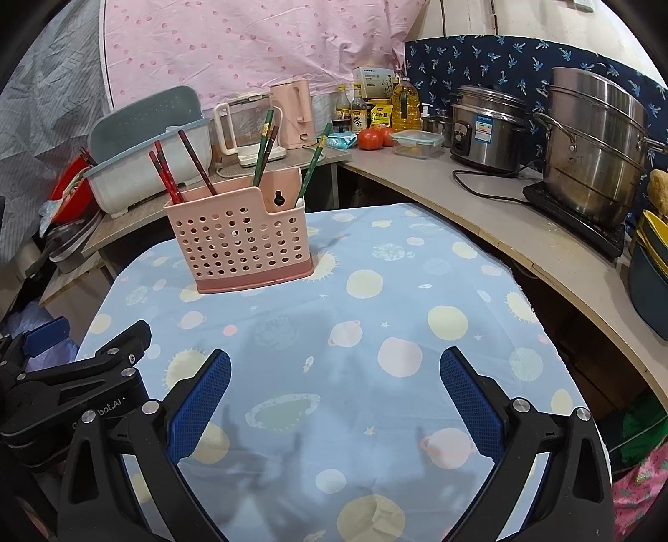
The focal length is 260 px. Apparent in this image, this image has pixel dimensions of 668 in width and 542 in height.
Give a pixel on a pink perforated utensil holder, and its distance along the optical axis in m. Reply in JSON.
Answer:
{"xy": [240, 240], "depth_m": 0.317}

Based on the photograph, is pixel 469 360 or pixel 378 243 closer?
pixel 469 360

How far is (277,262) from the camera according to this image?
1.155 ft

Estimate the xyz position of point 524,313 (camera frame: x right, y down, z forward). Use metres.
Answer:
(0.260, 0.045, 0.287)

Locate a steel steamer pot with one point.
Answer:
(593,146)

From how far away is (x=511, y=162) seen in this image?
22.79 inches

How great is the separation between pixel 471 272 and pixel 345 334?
21.9cm

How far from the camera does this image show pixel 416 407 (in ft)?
0.71

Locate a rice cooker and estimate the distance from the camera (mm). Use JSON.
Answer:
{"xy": [484, 129], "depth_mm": 542}

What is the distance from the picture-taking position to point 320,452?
0.19 meters

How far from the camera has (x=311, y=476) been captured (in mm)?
172

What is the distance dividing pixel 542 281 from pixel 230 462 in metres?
0.47

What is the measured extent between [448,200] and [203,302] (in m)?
0.49

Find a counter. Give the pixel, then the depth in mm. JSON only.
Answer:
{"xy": [480, 209], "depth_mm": 449}

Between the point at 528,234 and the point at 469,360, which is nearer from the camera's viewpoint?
the point at 469,360

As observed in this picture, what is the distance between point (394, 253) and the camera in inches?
15.88

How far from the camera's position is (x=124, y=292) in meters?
0.37

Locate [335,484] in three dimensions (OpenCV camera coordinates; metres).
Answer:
(-0.001, 0.168, 0.166)

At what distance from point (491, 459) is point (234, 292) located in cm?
37.7

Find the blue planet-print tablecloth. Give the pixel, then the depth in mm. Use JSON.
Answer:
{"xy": [397, 300], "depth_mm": 323}

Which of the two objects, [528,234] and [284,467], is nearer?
[284,467]

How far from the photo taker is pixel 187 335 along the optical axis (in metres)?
0.30
